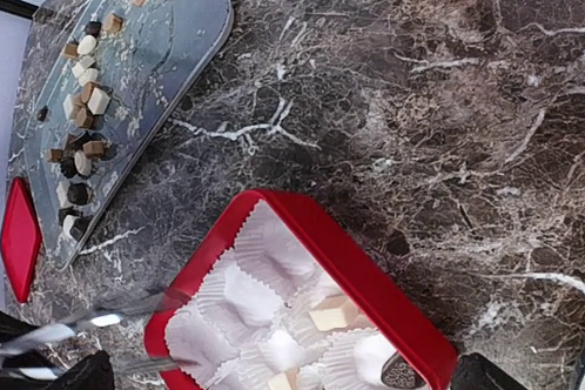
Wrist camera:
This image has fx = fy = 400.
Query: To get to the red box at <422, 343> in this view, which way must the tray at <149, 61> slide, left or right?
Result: right
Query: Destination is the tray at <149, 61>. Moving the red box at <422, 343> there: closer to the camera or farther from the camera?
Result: farther
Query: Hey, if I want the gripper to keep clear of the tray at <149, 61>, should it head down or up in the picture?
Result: down
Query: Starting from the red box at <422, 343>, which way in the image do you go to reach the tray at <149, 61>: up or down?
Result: up
